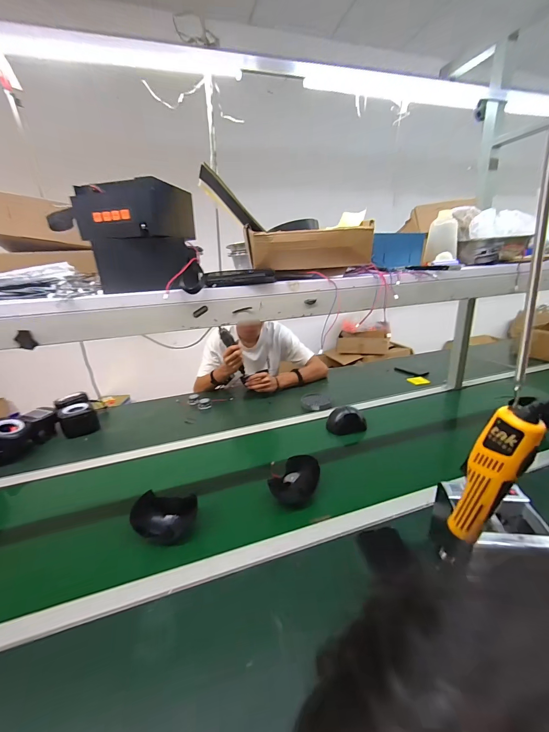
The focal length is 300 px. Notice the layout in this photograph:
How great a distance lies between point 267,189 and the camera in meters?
1.233

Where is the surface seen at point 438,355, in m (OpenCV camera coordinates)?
(0.710, -0.046, 1.305)

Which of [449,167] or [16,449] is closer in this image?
[16,449]

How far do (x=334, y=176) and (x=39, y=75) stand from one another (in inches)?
38.39

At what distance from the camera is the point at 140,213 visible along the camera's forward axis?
39.5 centimetres

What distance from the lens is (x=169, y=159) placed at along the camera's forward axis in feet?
3.033

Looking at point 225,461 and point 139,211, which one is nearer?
point 139,211

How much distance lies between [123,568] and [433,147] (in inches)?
67.52

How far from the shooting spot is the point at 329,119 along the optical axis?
1094 millimetres

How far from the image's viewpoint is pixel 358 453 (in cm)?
99.2

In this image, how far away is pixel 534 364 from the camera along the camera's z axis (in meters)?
1.658

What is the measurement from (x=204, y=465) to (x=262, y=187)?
1.182m

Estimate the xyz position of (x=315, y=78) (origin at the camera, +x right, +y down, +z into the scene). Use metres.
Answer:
(0.131, -0.921, 0.963)

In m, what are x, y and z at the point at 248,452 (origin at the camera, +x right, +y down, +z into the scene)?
(-0.117, 0.390, 1.358)

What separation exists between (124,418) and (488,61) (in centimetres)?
176.1

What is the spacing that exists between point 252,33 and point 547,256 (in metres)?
1.673

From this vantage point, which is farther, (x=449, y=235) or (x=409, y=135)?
(x=409, y=135)

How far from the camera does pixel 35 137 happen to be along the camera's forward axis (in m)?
0.804

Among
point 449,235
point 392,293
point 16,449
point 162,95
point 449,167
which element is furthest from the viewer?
point 449,167

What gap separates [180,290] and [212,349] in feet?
3.410

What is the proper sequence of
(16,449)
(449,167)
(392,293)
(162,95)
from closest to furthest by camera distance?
(392,293) < (162,95) < (16,449) < (449,167)

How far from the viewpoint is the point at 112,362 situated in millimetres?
2395

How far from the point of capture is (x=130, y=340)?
2388 mm
